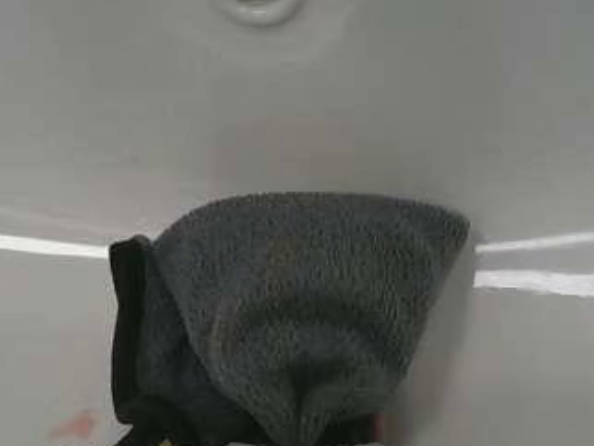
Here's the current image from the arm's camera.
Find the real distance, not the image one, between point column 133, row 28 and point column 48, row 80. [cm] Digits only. 3.8
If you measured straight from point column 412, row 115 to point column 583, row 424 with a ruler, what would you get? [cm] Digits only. 10.3
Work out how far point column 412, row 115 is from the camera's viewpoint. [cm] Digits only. 20.2
